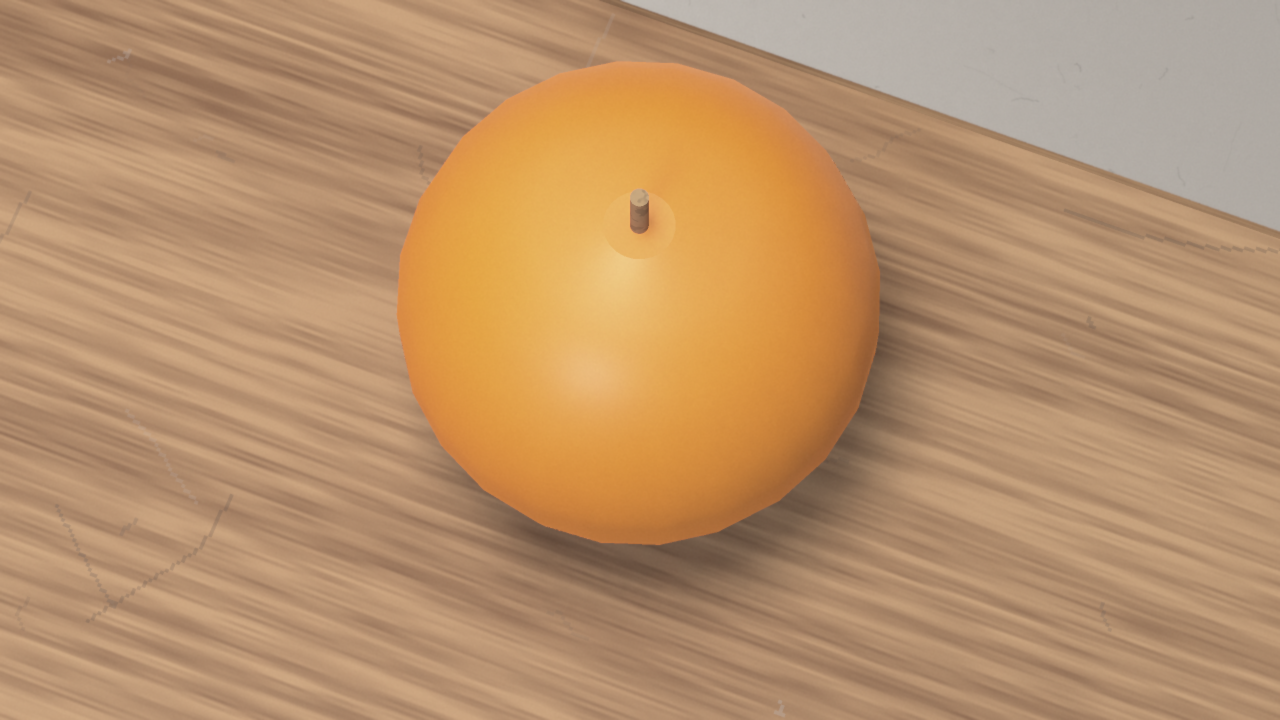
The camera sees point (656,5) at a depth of 1312 mm.
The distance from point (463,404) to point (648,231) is 35 mm.
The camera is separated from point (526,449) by 579 mm.
